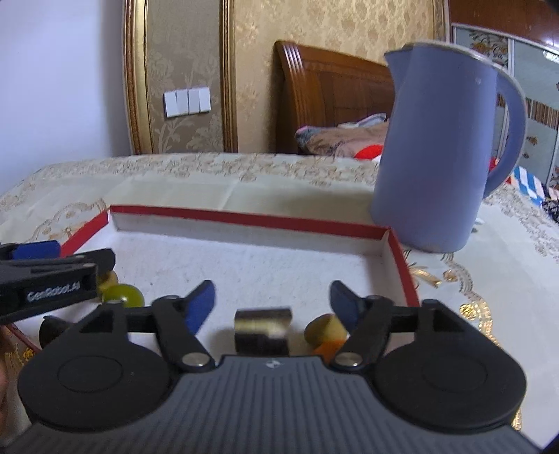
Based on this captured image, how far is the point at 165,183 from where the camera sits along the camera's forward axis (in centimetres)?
41.3

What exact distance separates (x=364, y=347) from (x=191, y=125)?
0.968 meters

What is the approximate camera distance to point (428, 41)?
183mm

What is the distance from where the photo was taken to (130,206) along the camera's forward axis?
0.271 meters

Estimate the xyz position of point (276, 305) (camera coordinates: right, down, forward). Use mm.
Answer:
(4, 67, 200)

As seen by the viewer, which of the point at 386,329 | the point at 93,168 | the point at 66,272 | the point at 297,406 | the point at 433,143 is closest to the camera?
the point at 297,406

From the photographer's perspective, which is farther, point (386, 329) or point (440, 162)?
point (440, 162)

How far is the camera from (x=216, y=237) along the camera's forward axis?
0.876 feet

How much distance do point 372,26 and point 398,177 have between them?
5.397 feet

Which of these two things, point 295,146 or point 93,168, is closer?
point 93,168

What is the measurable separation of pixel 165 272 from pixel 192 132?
79.4 cm

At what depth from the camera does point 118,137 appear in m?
0.811

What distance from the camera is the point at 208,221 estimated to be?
0.262 meters

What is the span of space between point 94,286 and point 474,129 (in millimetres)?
351

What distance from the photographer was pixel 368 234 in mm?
240

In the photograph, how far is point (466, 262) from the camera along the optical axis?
0.781 feet

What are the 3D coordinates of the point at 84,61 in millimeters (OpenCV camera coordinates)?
(-649, -554, 599)
